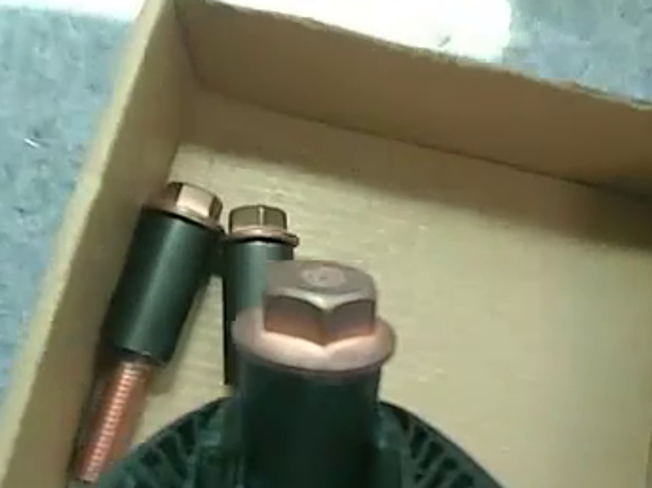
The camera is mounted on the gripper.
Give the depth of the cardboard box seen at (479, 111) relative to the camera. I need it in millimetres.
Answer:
About 216 millimetres from the camera.
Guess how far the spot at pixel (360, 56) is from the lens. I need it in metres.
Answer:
I'd say 0.204 metres.
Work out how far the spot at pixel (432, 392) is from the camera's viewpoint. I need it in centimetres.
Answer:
It's about 22.3 centimetres away.
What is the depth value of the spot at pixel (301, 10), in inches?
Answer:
Maybe 10.1 inches.
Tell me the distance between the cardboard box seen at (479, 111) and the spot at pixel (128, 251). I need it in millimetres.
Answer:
Around 94 millimetres, point to point.
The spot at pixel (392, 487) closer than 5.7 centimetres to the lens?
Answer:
no
